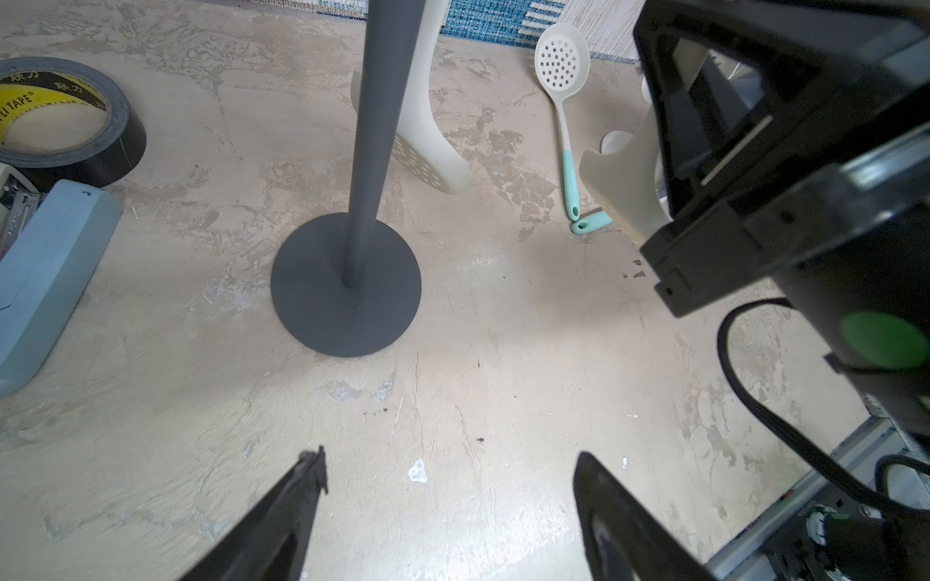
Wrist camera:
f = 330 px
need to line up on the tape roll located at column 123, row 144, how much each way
267 millimeters to the left, then 62 millimeters up
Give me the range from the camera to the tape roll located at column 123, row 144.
266 millimeters
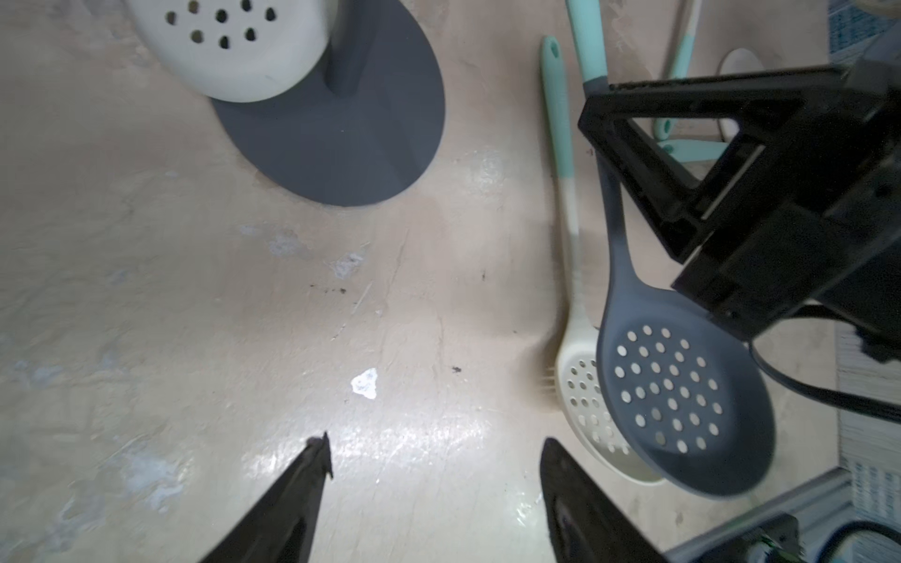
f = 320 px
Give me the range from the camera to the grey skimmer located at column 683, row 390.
167 millimeters
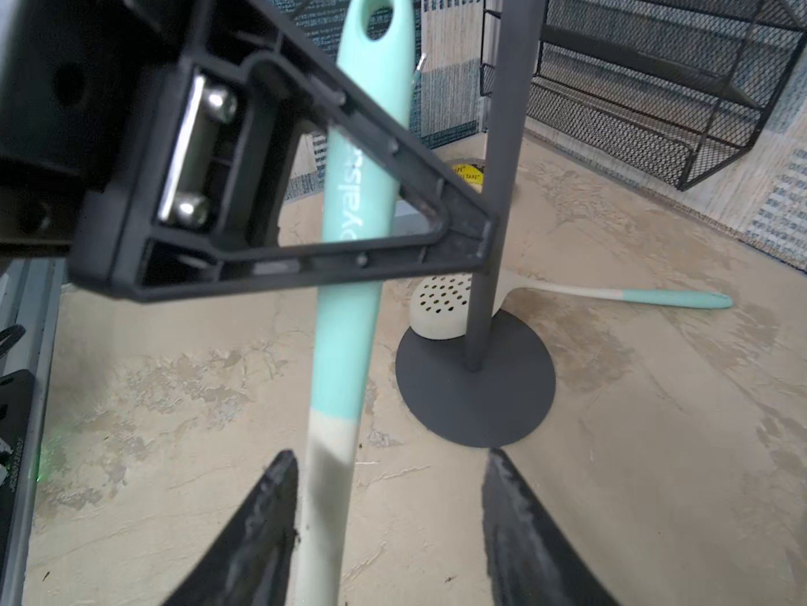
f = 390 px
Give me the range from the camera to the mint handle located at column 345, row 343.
102 millimeters
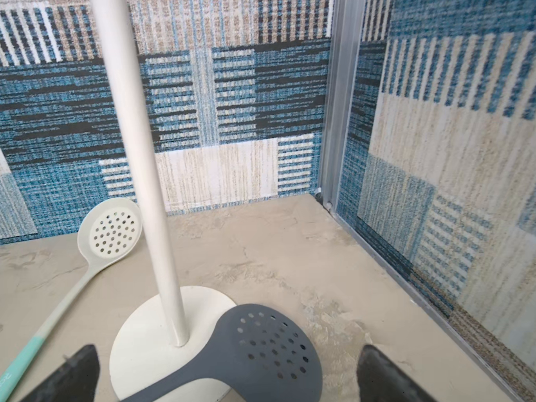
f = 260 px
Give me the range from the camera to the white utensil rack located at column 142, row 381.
247 millimeters
